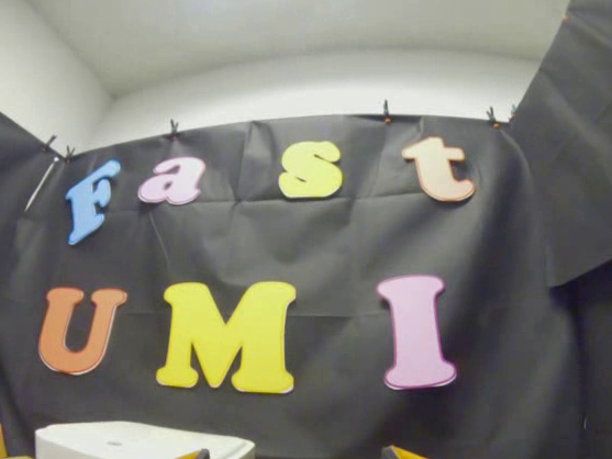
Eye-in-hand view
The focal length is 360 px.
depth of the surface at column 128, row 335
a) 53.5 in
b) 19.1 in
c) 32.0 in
c
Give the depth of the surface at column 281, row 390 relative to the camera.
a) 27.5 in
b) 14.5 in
a
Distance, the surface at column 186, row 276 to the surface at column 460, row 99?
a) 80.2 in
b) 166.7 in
a
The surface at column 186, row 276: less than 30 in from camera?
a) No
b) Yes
a
